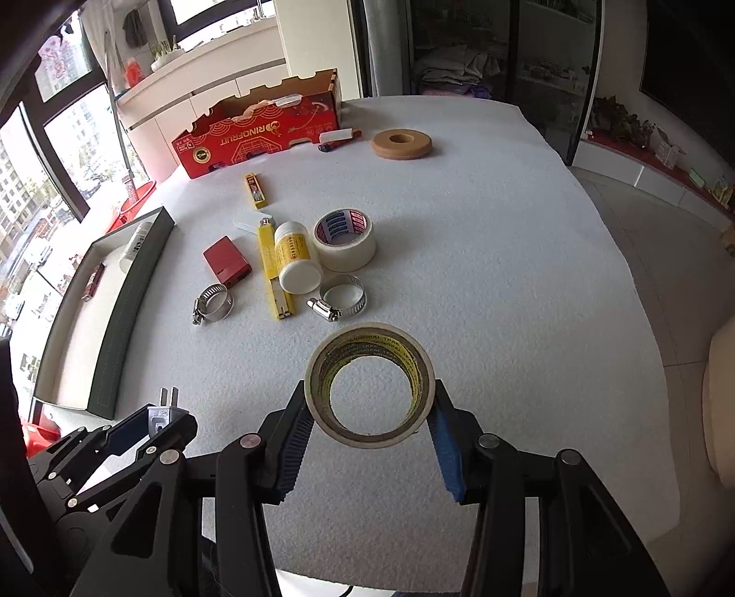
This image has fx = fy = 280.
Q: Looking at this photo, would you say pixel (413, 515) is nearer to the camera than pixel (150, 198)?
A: Yes
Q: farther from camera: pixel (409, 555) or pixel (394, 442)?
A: Pixel (409, 555)
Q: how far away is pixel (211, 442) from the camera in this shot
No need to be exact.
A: About 17 cm
